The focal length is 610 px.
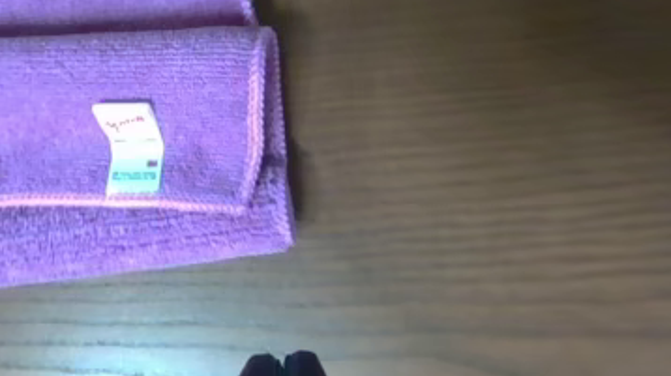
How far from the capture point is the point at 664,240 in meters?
0.231

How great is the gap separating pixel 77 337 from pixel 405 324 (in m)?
0.129

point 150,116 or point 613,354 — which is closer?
point 150,116

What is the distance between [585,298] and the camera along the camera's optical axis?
232 millimetres

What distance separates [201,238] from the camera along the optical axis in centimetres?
21.2

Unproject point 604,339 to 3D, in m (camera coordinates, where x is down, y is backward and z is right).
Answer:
(0.055, -0.231, 0.097)

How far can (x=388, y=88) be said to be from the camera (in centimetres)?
23.4

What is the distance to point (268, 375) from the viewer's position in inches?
3.29

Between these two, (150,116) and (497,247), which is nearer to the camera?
(150,116)

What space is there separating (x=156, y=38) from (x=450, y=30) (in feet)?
0.358

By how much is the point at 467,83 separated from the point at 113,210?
0.139 m

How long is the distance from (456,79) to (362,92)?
35mm

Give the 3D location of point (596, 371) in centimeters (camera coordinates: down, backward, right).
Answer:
(6.7, -23.1, 9.4)

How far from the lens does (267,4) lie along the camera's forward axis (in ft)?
0.771

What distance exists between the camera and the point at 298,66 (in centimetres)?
23.4

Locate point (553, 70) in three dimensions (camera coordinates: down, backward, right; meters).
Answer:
(-0.044, -0.233, 0.080)

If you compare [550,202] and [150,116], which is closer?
[150,116]

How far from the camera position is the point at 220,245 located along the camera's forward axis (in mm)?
212

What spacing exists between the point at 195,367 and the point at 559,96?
0.172 metres

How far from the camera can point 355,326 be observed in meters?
0.233

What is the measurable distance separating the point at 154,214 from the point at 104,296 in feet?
0.158
